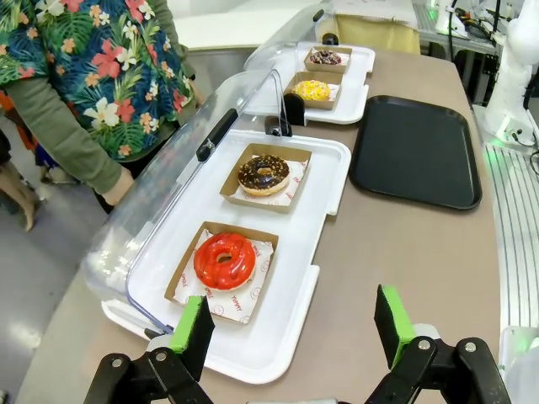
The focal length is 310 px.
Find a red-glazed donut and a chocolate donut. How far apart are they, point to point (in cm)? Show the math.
Red-glazed donut: at (227, 275), depth: about 41.6 cm
Chocolate donut: at (264, 174), depth: about 54.0 cm
Gap across the image: about 16.1 cm
Depth gap = 54.0 - 41.6 = 12.4 cm
Total distance = sqrt(gap across the image^2 + depth gap^2) = sqrt(16.1^2 + 12.4^2) = 20.3 cm
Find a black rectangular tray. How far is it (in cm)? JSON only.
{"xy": [413, 155], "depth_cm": 58.0}
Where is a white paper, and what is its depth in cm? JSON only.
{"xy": [234, 305], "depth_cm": 41.9}
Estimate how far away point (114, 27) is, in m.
0.52
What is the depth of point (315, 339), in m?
0.38
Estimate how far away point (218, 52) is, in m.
1.18
